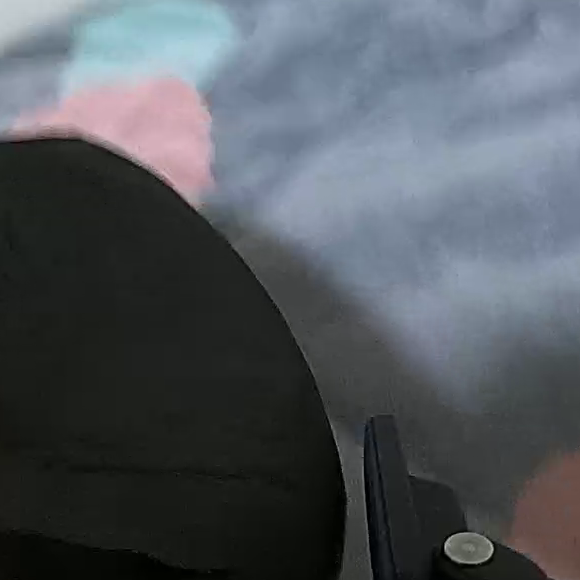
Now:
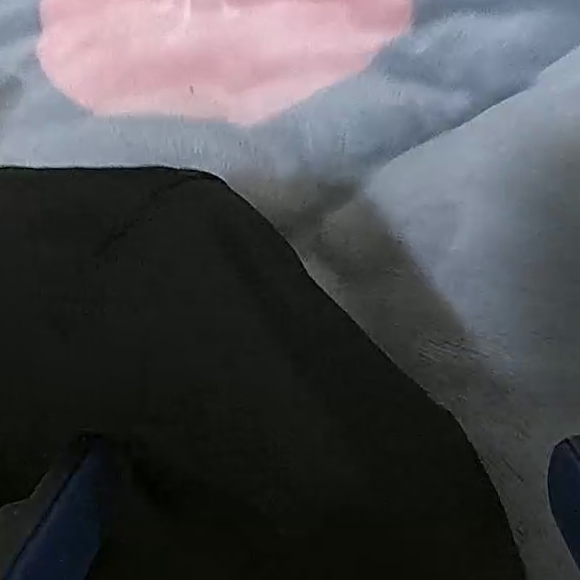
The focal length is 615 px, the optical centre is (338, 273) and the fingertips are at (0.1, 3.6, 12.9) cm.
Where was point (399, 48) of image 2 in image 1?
[208, 196]
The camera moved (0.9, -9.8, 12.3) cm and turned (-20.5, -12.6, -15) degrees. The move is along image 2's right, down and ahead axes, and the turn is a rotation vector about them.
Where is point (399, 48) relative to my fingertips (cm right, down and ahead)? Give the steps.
Same point in image 1: (208, 196)
Lens distortion: significant, but it mostly cancels in the depth
Without the rotation = (208, 196) rotated by (20.5, 12.6, 15) degrees = (395, -61)
Disparity in y = -61 - 48 = -109 px
Pixels from centre = -61 - 273 = -334 px
Depth = (focal length * move down - pixels from centre * move ahead) / disparity = (615 * (-9.8) - (-334) * 12.3) / (-109) = (-6027 - (-4108.2)) / (-109) = -1918.8 / (-109) = 17.6 cm
Right of the camera ≈ 1.9 cm
Down from the camera ≈ -6.8 cm
From the fingertips = (right, down, depth) - fingertips = (1.9, -6.8, 17.6) - (0.1, 3.6, 12.9) = (1.8, -10.4, 4.7) cm
Between the fingers? no
